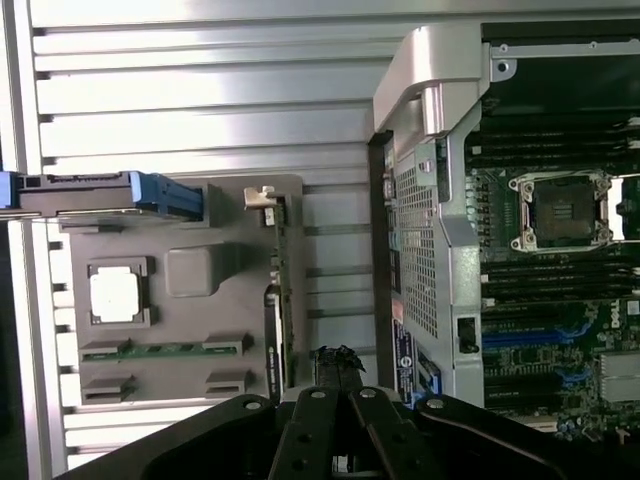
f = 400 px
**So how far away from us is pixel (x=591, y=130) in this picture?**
About 36.2 centimeters.

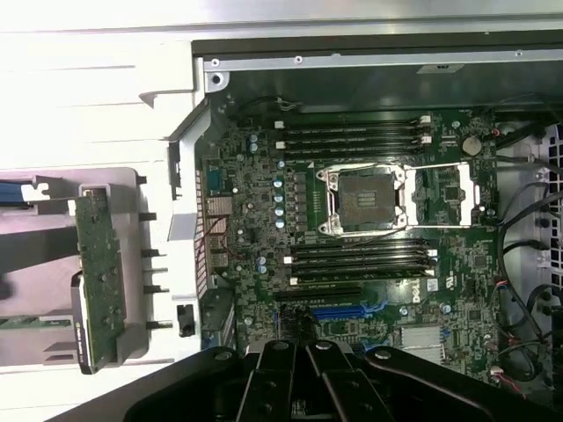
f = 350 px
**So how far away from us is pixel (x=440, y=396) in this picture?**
About 8.6 centimeters.

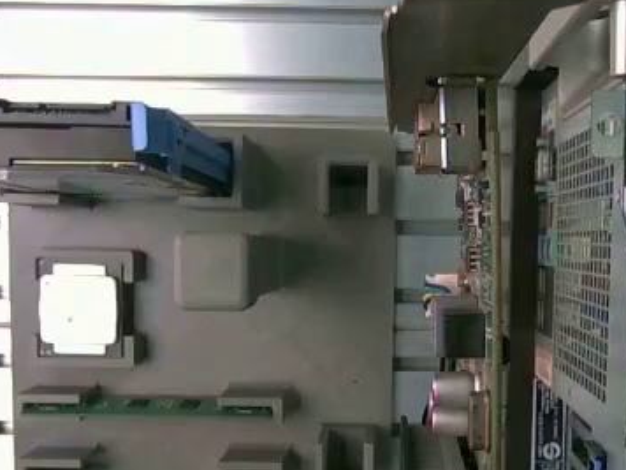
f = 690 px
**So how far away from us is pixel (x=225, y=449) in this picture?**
About 40.2 centimeters.

